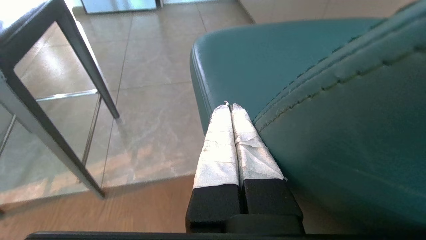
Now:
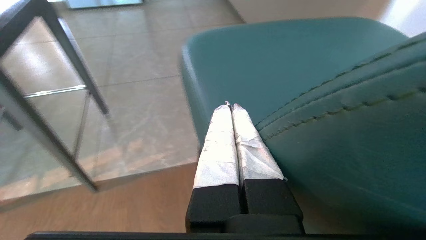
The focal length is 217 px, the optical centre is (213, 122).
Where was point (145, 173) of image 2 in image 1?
[153, 181]
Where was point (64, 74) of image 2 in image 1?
[78, 77]
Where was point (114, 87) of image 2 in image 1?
[126, 92]
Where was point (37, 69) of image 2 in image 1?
[53, 72]
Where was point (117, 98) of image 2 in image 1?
[129, 102]
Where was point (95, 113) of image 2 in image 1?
[106, 117]
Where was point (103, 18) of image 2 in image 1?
[119, 23]
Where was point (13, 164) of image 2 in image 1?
[24, 166]
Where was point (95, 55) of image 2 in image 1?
[109, 59]
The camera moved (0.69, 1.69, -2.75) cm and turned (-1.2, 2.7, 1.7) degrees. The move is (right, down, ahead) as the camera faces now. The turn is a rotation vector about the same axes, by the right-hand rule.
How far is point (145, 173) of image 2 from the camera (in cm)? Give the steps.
Match in image 1: (153, 181)
Lens distortion: small
Corrected for the turn = (153, 181) rotated by (1.2, -2.7, -1.7) degrees = (144, 179)
Parallax in y = 179 - 173 = 6 px, too small to triangulate
Depth ~ 89.5 cm
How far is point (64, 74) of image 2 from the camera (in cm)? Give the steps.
Match in image 1: (78, 77)
Lens distortion: small
Corrected for the turn = (78, 77) rotated by (1.2, -2.7, -1.7) degrees = (61, 75)
Parallax in x = 61 - 64 = -3 px, too small to triangulate
Depth ~ 133.1 cm
